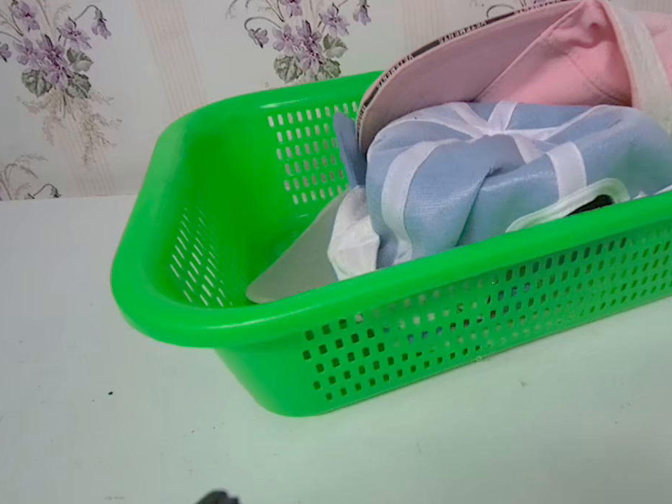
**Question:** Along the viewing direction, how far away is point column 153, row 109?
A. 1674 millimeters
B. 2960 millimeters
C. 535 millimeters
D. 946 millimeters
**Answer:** C

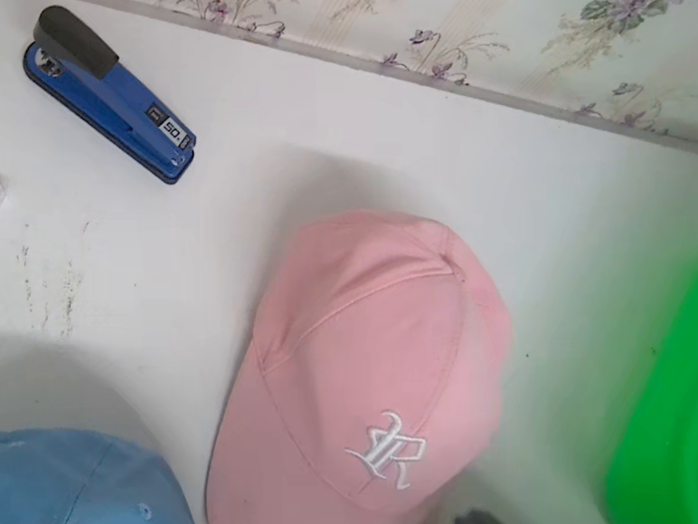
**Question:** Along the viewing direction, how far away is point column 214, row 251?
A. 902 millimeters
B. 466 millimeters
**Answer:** B

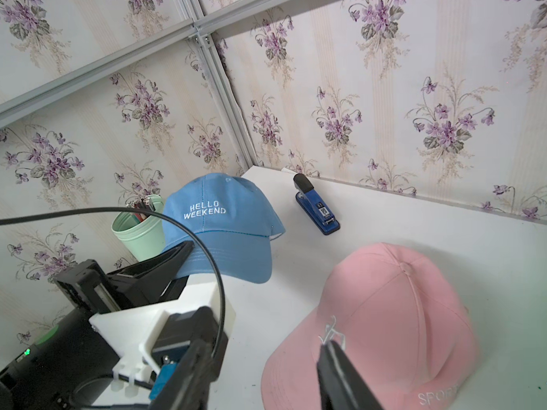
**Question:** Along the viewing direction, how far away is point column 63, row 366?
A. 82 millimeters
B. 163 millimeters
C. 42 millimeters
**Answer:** B

